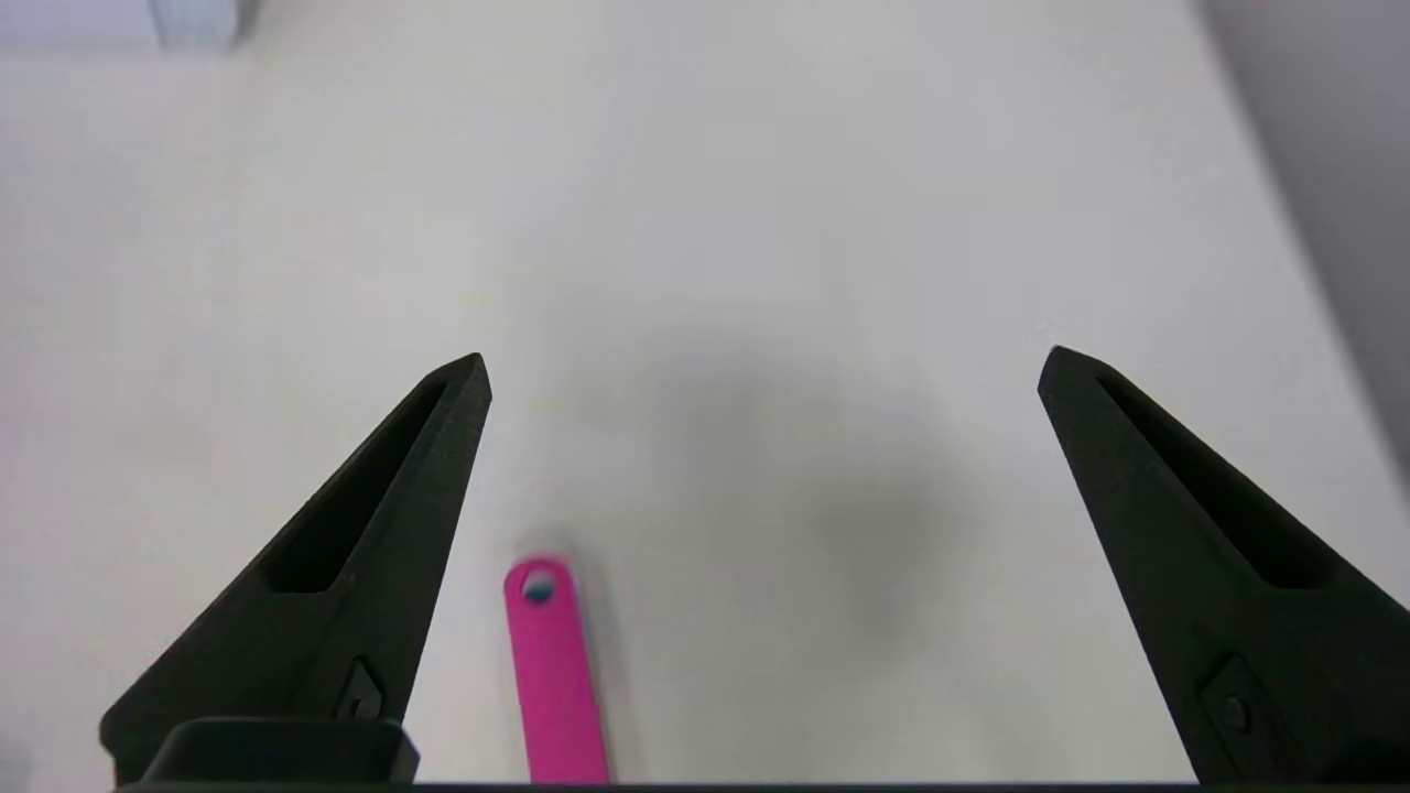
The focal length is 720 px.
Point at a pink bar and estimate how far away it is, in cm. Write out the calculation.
Position in the image: (565, 747)
Edge pixels: (516, 678), (588, 668)
Size in pixels = √((588 − 516)² + (678 − 668)²) = 73 px
Physical size ≈ 2.0 cm
Depth = focal length × physical size / size in pixels = 720 × 2.0 / 73 = 19.7 cm
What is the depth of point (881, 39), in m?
0.314
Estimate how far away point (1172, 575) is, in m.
0.090
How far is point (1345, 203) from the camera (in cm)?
30.6
